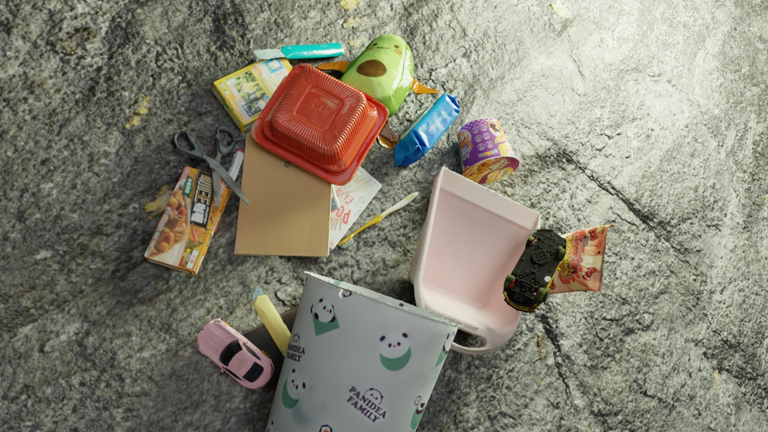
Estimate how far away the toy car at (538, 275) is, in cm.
92.5
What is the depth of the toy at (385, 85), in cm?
99.0
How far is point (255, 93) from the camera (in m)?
0.916
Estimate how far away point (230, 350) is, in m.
0.771
